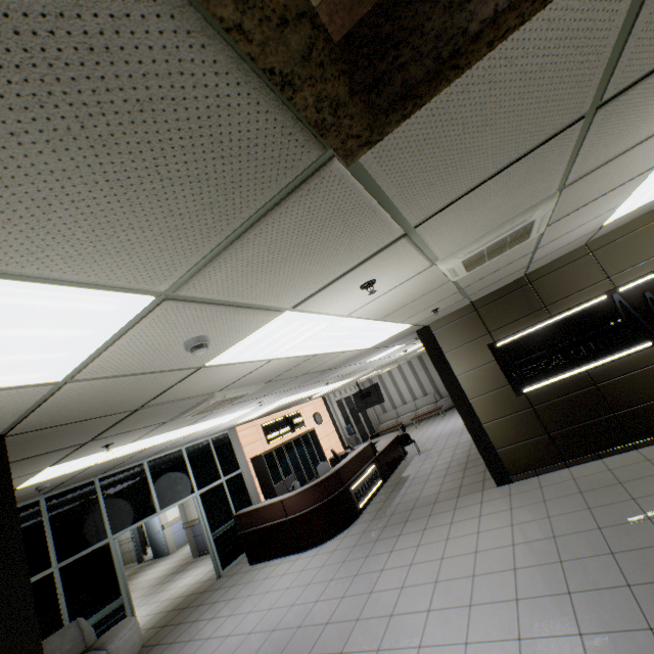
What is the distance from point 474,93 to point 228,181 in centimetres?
91

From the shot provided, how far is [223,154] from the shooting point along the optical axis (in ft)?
3.10

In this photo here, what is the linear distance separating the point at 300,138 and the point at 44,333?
1.33 metres

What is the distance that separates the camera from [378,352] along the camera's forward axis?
771 centimetres

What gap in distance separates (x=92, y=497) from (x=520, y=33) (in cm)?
905

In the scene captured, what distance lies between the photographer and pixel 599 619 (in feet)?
9.20

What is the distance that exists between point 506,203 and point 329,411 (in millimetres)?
14285

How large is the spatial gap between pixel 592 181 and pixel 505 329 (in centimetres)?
393

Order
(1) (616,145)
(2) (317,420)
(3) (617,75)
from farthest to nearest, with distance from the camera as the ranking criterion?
(2) (317,420), (1) (616,145), (3) (617,75)

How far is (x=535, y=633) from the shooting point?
2.94 metres

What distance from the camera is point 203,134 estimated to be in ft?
2.83

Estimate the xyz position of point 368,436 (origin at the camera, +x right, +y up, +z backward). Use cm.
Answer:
(229, -607, -1806)

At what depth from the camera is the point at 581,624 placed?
2.83m

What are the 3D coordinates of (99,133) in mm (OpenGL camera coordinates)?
(-524, 446, -753)

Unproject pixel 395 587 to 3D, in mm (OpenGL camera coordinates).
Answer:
(952, -3588, -4512)

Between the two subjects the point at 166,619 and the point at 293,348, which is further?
the point at 166,619

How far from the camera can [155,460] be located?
812 cm

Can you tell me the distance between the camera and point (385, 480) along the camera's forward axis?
9641 mm

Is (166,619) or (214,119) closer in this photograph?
(214,119)

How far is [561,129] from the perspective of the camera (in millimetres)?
1658

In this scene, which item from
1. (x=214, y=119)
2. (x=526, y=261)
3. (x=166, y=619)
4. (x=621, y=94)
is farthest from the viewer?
(x=166, y=619)

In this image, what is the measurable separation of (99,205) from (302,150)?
2.05ft

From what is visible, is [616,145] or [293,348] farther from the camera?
[293,348]
